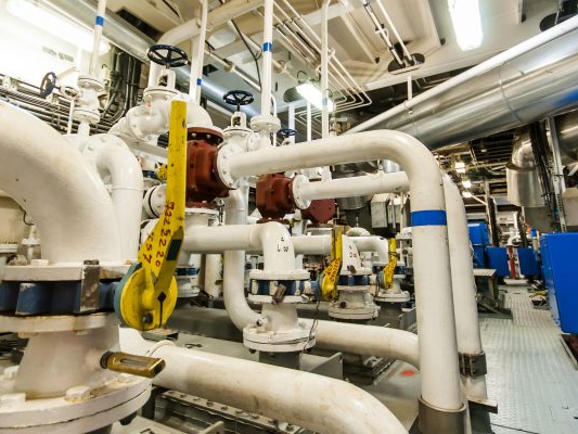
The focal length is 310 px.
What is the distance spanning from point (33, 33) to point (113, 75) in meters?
0.64

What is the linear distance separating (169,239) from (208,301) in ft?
6.57

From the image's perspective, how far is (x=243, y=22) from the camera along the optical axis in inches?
101

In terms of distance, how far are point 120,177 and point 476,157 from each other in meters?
4.81

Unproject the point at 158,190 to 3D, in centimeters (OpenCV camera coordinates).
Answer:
(-77, -16, 189)

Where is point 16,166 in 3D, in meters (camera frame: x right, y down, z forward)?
(-0.40, -0.07, 0.47)

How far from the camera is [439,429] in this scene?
800 mm

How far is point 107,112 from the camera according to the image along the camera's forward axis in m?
2.68

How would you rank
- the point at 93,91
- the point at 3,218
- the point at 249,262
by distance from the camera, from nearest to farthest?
1. the point at 93,91
2. the point at 3,218
3. the point at 249,262

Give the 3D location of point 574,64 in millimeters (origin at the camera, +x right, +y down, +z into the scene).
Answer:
(1669, -891, 1796)

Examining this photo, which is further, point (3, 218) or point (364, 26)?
point (364, 26)

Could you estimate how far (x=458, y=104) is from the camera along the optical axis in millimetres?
2332

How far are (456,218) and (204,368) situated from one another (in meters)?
1.09

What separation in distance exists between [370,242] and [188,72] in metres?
2.20

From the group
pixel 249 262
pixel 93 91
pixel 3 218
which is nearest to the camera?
pixel 93 91

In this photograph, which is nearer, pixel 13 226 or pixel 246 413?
pixel 246 413

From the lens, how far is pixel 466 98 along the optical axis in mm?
2286

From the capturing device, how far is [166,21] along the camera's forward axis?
2.58 meters

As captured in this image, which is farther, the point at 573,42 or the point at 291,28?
the point at 291,28

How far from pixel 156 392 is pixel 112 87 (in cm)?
255

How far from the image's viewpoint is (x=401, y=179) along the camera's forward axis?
5.27ft

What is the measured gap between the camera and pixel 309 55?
2670mm

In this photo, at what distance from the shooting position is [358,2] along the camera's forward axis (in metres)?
2.16
